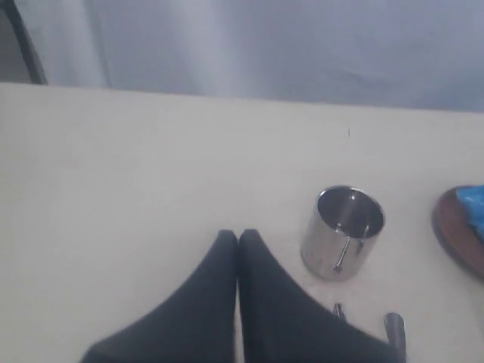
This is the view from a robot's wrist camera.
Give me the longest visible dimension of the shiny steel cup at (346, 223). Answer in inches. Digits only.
3.9
